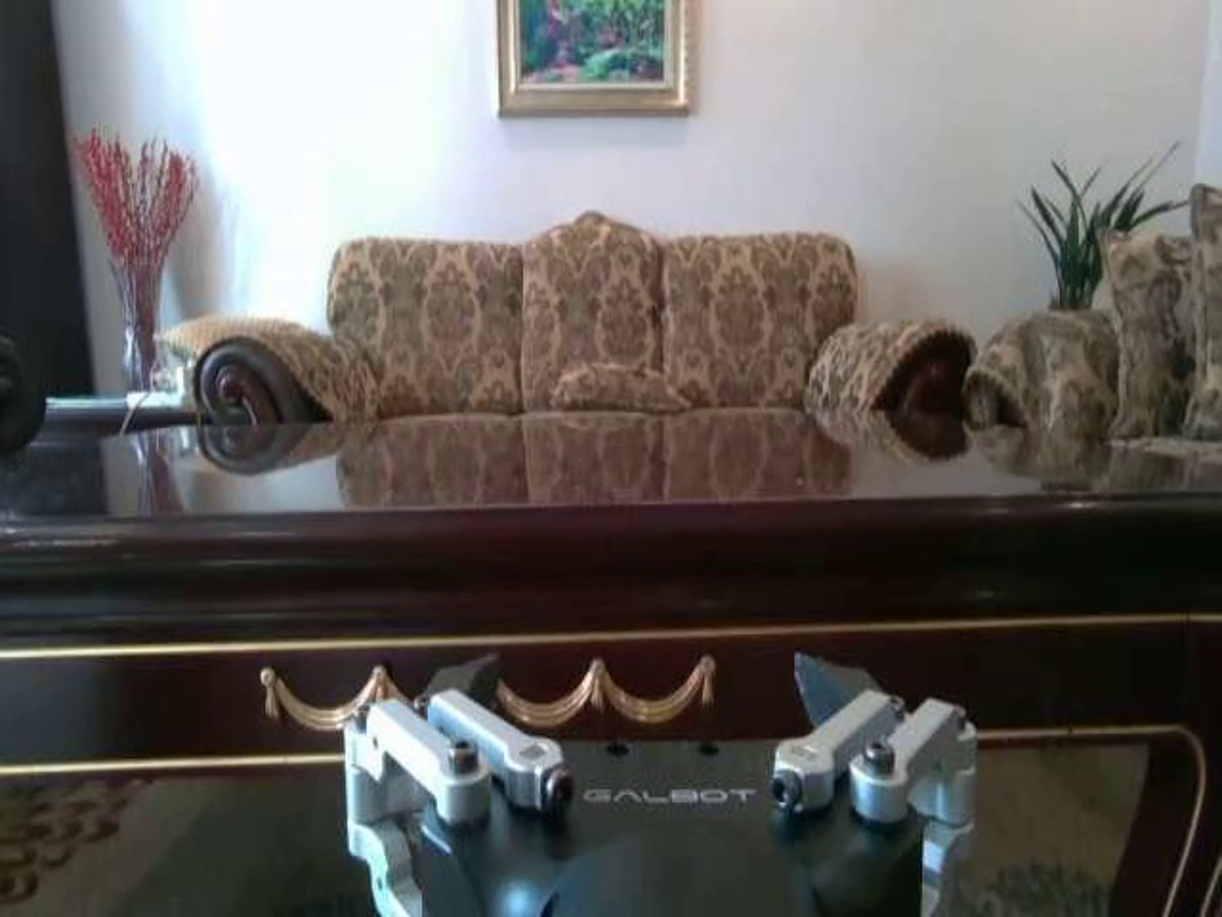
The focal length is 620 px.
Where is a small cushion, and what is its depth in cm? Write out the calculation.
Pixel: (600, 386)
Endpoints: (558, 385), (673, 390)
Size in the image = √((673 - 558)² + (390 - 385)²) = 115 px
Real size ≈ 36.4 cm
Distance = focal length × real size / size in the image = 620 × 36.4 / 115 = 196.2 cm
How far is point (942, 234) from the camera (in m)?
2.710
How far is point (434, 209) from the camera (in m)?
2.647
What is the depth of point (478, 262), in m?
2.396
